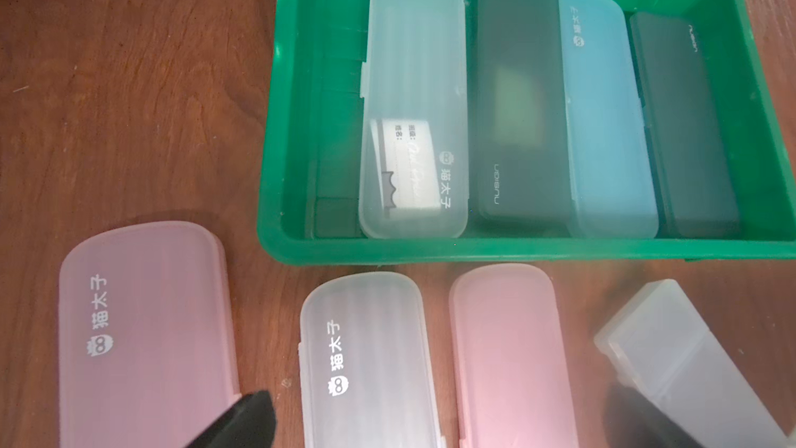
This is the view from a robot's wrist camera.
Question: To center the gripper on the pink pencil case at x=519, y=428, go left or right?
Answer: right

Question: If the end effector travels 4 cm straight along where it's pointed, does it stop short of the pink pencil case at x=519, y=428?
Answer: Yes.

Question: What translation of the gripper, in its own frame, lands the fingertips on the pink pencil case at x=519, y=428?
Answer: 4.9 cm to the right, 13.6 cm down, 7.9 cm forward.

